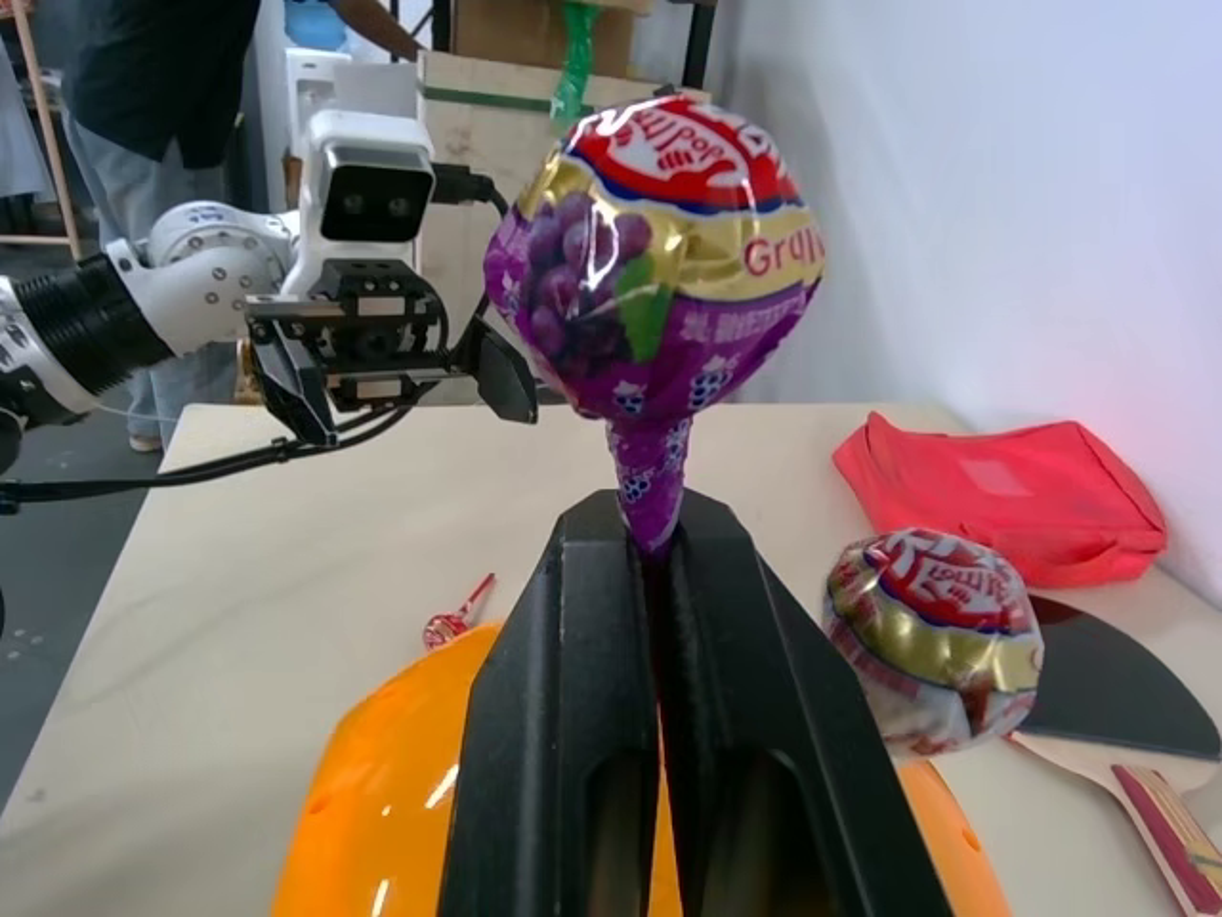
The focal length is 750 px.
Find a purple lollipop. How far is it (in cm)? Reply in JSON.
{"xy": [653, 256], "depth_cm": 6.6}
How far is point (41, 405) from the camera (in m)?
0.320
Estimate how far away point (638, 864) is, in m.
0.060
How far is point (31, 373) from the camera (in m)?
0.312
